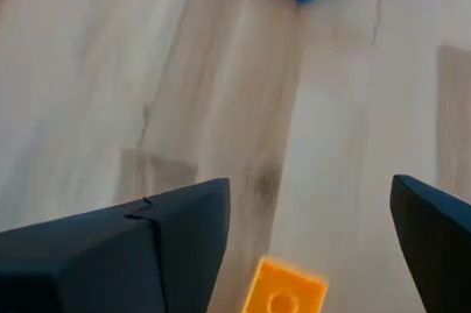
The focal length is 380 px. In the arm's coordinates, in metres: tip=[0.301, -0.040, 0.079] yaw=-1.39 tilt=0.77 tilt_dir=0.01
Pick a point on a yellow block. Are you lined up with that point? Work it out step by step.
Yellow block: at (279, 297)
Going straight down, the gripper lands at: (269, 233)
Gap right in the picture ~ 0.002 m
Gap up in the picture ~ -0.029 m
Picture right, in the arm's axes = (cos(yaw), sin(yaw)) = (cos(-1.39), sin(-1.39)) = (0.180, -0.984)
Picture up, in the arm's axes = (-sin(yaw), cos(yaw)) = (0.984, 0.180)
Move = gap right * picture right + gap up * picture up = 0.002 * (0.180, -0.984) + (-0.029) * (0.984, 0.180) = (-0.028, -0.007) m
New position = tip + move = (0.301, -0.040) + (-0.028, -0.007) = (0.273, -0.047) m
Distance to move = sqrt((-0.028)**2 + (-0.007)**2) = 0.029 m
Lined up (within 0.02 m)? 0.029 >= 0.02, so no
